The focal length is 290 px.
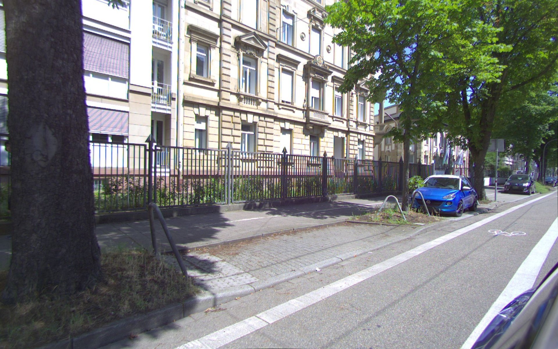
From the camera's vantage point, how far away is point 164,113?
14405mm

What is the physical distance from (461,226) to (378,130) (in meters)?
19.6

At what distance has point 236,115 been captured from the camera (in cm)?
1654

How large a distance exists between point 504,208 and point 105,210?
15.2 meters

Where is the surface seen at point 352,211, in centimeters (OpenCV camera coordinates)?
(273, 136, 1017)

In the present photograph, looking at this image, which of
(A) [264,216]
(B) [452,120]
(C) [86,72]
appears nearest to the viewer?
(C) [86,72]

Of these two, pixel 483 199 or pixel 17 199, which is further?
pixel 483 199

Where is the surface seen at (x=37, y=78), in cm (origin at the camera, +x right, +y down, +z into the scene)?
(-229, -86, 277)

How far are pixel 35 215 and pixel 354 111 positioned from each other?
24.4 m

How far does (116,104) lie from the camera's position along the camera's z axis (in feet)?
41.2

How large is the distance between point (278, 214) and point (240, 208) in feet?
4.83

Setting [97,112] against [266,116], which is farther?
[266,116]

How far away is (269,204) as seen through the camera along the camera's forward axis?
418 inches

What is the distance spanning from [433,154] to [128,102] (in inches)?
1434

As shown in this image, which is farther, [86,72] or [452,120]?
[452,120]

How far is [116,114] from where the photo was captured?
1258 centimetres

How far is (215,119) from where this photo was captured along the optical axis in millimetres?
15821

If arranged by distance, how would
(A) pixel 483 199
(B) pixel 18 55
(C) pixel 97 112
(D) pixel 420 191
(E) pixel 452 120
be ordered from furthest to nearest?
(E) pixel 452 120 → (A) pixel 483 199 → (C) pixel 97 112 → (D) pixel 420 191 → (B) pixel 18 55

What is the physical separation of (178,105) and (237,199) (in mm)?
5852

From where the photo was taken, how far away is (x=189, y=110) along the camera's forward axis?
48.8ft

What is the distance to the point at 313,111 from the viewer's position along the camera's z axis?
817 inches

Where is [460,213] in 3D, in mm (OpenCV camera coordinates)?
(6792, 1506, 10588)

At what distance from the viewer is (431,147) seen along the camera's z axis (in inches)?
1456
